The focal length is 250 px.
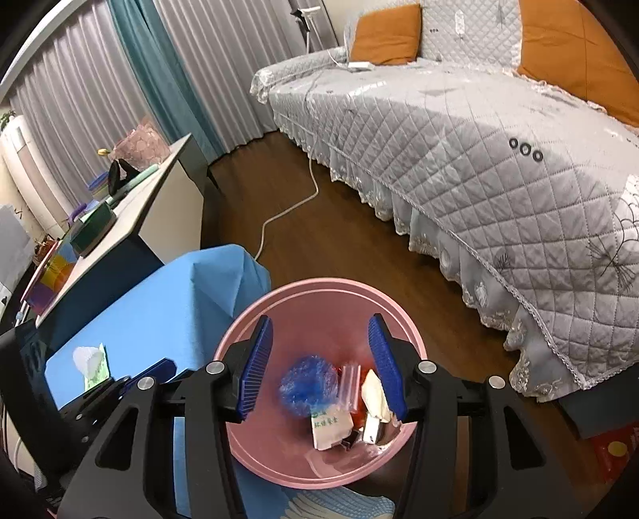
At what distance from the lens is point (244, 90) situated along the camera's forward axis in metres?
1.618

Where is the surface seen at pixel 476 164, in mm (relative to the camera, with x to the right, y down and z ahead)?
(213, -132, 263)

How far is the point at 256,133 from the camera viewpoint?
75.99 inches

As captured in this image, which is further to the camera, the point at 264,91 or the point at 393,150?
the point at 264,91

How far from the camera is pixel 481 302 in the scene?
38.5 cm

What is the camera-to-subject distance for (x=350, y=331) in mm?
355

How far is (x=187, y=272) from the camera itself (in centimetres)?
36.0

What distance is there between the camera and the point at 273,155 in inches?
59.61

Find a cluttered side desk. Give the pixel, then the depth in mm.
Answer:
(132, 200), 502 mm

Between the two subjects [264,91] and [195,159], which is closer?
[195,159]

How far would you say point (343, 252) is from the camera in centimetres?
73.4

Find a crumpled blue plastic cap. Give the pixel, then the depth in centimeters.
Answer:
(308,385), 37.2 centimeters

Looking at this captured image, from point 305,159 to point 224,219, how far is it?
0.558 metres

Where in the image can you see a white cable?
(280, 215)

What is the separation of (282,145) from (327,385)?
1.648 metres

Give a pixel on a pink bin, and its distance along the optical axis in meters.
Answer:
(320, 292), 0.317 meters

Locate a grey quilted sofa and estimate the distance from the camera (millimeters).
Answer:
[479,132], 232 millimeters

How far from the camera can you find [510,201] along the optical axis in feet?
0.770

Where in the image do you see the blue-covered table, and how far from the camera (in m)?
(172, 315), 0.302 m

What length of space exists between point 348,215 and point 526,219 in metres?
0.653

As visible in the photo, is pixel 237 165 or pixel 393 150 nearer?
pixel 393 150

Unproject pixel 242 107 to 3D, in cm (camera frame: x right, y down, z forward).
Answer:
(-65.8, -132.8, 172.5)

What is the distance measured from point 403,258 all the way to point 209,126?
195.1 centimetres
